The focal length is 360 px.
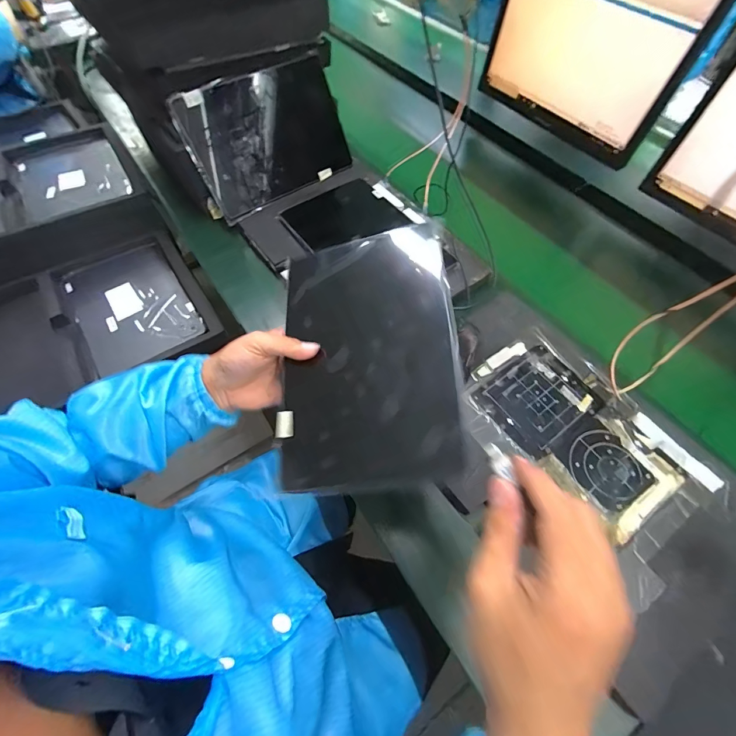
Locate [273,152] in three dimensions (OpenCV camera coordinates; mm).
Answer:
(-307, -699, 1161)

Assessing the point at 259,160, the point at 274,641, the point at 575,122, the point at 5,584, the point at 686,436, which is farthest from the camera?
the point at 259,160

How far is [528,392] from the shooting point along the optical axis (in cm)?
44.4

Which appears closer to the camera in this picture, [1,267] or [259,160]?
[1,267]

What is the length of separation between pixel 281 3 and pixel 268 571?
0.790m

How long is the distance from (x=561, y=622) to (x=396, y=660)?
1.475 feet

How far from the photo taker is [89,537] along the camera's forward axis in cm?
26.4

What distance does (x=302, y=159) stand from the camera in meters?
1.190

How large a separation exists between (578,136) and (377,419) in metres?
0.775

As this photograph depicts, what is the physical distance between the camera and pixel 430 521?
0.394m

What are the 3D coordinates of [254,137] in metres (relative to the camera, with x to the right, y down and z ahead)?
(-0.351, -0.716, 1.114)

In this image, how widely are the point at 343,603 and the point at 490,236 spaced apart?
738 millimetres

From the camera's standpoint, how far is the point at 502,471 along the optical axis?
23.1 cm

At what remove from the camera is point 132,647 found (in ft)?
0.703

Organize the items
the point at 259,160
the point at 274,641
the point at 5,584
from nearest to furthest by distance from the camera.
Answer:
the point at 5,584, the point at 274,641, the point at 259,160

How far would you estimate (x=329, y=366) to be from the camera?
0.344 metres

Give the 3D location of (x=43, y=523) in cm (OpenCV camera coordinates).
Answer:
(-22.4, 10.7, 24.8)

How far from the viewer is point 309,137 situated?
111.7 cm

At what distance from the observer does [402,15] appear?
4.071ft

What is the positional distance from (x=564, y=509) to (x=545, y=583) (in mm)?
40

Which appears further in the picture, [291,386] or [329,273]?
[329,273]

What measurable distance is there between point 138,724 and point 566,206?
95.5cm

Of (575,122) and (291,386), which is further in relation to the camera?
(575,122)
